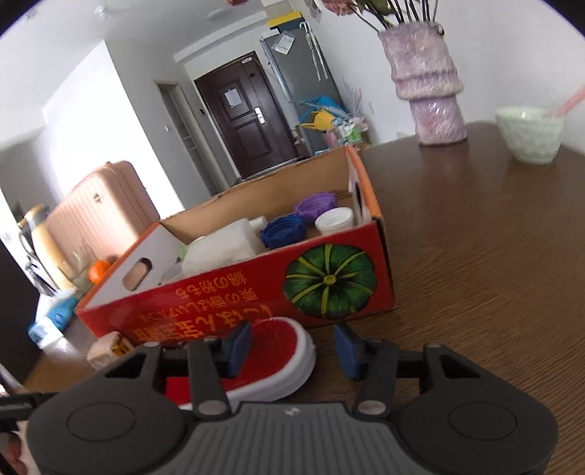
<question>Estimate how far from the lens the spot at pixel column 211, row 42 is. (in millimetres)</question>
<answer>3131 mm</answer>
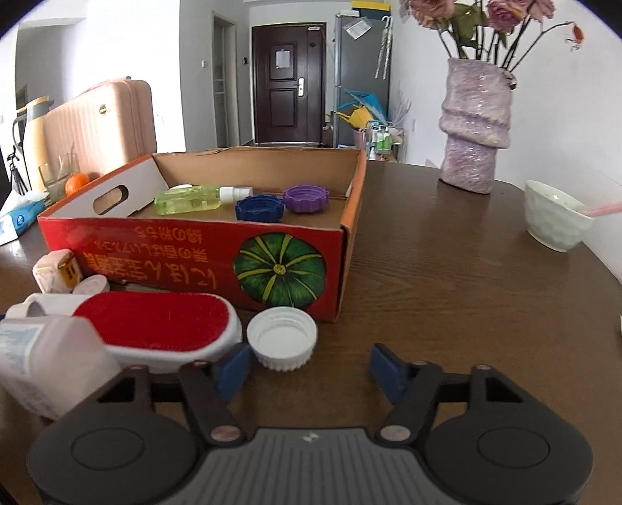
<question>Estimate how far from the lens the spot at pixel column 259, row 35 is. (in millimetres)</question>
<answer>3244 mm</answer>
